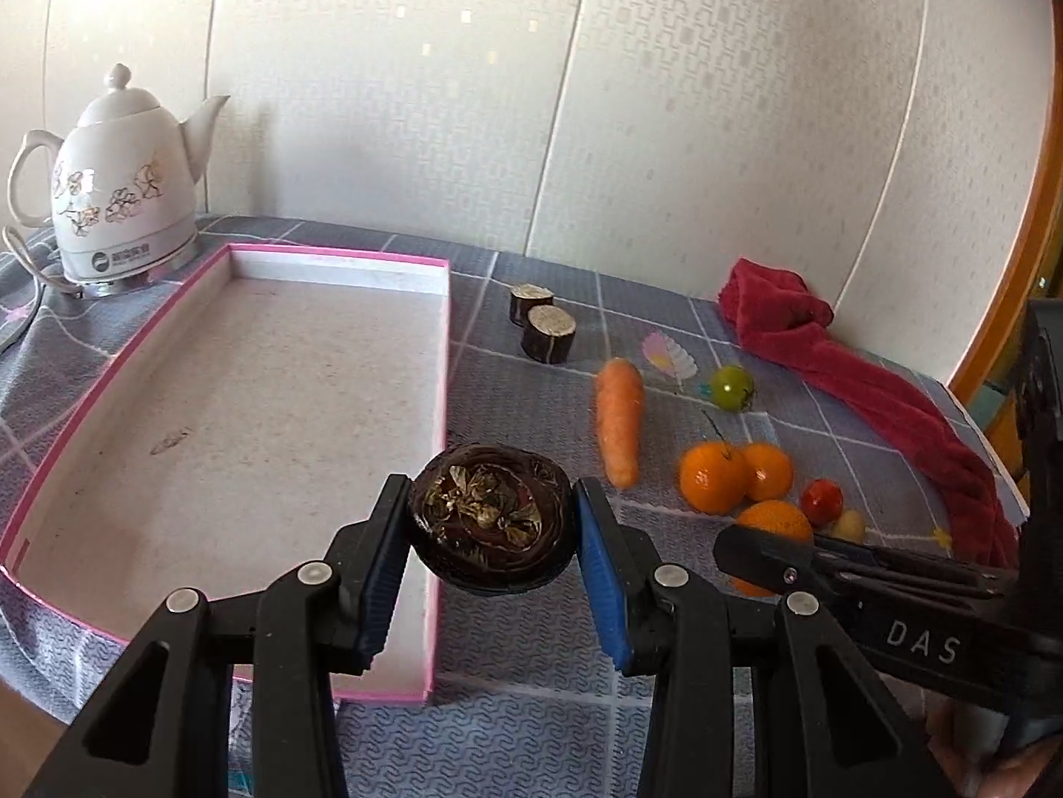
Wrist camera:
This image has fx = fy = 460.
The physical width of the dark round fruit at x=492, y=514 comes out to 0.04m.
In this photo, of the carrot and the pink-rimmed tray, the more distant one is the carrot.
